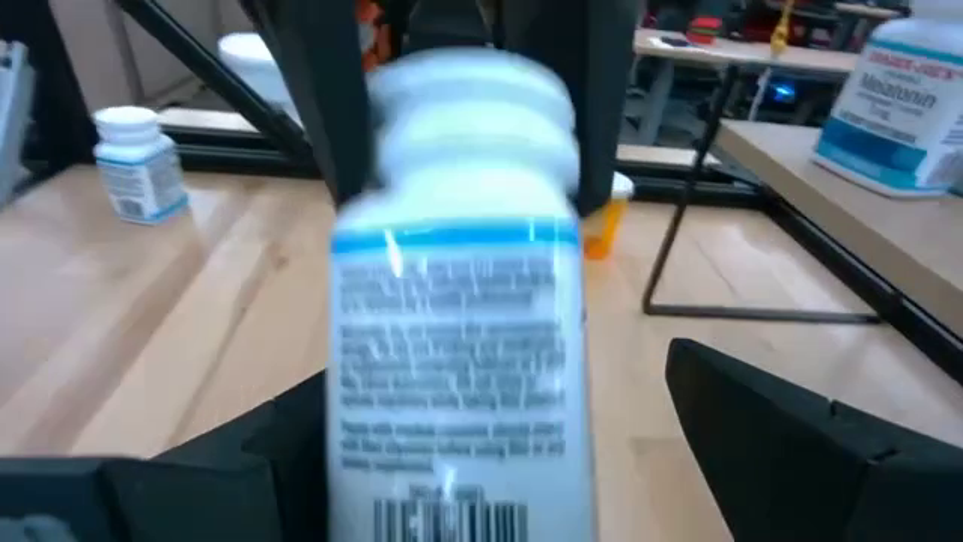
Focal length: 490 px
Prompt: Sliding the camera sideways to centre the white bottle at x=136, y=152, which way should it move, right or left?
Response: left

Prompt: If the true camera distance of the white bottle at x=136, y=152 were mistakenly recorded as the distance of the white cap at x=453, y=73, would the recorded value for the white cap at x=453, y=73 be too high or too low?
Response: too high

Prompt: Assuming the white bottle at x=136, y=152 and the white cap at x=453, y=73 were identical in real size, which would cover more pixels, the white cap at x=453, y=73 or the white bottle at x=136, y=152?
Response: the white cap

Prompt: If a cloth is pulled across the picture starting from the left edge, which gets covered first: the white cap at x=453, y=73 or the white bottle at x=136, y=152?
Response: the white bottle

